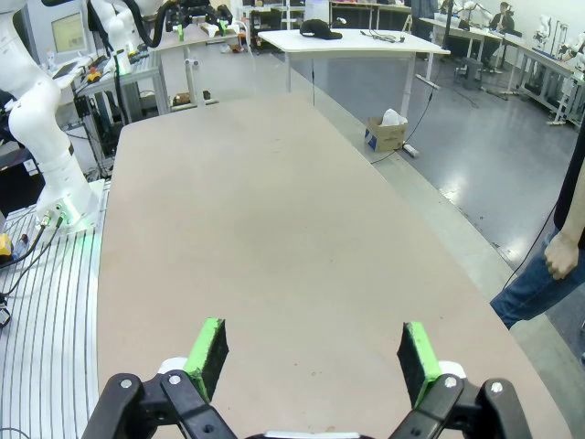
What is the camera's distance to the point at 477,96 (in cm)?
370.7

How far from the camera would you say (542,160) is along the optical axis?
2.570 m

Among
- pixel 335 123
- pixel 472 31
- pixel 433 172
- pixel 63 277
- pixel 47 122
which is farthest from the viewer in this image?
pixel 472 31

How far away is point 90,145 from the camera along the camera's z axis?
7.197 feet

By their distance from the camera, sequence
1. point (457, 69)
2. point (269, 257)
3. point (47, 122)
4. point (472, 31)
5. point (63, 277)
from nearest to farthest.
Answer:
point (269, 257), point (47, 122), point (63, 277), point (472, 31), point (457, 69)

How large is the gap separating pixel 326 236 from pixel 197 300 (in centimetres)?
24.6

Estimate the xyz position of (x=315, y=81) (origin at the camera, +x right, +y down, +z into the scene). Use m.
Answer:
(0.301, -1.860, 3.780)

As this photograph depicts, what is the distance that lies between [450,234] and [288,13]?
15.195 ft

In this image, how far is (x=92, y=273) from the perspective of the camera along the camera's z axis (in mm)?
697

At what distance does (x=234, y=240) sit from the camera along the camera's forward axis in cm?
56.7

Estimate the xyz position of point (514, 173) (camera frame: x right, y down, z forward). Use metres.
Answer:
(1.960, -0.508, 2.379)

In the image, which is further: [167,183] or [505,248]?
[505,248]

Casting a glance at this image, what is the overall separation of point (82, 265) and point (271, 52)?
5.266 metres

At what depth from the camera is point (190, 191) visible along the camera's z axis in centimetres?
67.4

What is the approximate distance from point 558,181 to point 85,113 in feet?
13.553

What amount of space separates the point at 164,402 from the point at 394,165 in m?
2.527

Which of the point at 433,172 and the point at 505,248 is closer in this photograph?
the point at 505,248

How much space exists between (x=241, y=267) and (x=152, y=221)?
227mm

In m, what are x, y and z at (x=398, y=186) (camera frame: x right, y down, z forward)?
(0.759, -0.318, 2.213)

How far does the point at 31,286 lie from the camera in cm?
65.6

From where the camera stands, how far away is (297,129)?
2.825ft

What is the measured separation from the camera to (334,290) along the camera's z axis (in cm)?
48.9

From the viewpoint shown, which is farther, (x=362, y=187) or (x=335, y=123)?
(x=335, y=123)
